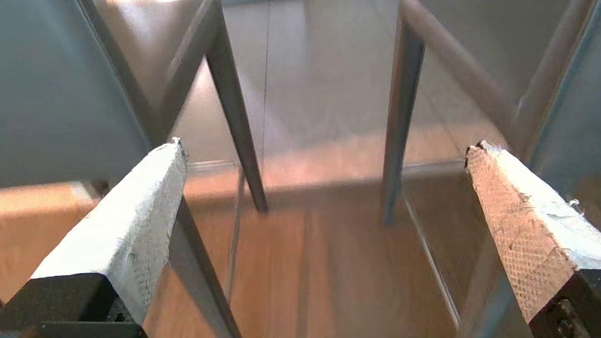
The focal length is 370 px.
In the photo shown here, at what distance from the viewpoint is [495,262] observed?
1.298 ft

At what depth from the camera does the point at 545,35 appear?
1.297 ft

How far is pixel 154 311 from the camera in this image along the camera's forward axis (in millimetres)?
805

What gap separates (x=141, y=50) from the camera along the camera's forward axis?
43.9cm
